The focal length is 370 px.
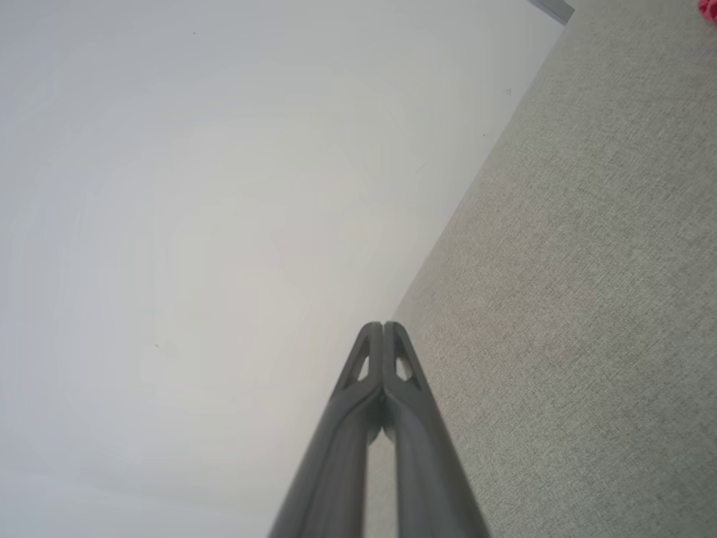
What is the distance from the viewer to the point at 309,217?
43.3 centimetres

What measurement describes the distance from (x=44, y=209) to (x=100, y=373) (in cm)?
22.3

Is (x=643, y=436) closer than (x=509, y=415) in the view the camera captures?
Yes

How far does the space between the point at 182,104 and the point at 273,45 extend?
0.358ft

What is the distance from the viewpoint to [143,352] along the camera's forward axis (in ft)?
1.609

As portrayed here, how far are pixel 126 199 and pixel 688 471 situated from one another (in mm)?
496

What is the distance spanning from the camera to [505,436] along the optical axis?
21.7 cm

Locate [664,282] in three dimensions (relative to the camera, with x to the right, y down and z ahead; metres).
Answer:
(0.138, 0.006, 0.156)

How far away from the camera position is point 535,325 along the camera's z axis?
0.222 metres

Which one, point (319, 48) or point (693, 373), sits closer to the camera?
point (693, 373)

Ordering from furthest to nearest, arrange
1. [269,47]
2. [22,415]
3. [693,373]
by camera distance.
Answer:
[22,415] > [269,47] > [693,373]

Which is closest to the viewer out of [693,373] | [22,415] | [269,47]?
[693,373]

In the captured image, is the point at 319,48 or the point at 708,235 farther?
the point at 319,48

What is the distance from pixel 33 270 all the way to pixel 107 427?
247 mm

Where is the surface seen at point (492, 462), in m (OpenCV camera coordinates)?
(0.082, 0.118, 0.220)

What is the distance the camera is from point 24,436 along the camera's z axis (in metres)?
0.541

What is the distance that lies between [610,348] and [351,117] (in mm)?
327

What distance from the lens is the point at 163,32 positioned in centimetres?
35.0

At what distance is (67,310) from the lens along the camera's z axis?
0.460 metres

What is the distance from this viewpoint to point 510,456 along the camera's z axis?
0.208 metres

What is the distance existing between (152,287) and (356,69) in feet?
1.129

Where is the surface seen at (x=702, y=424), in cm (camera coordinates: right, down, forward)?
(12.7, 5.7, 12.5)

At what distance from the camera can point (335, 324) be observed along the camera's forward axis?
510mm
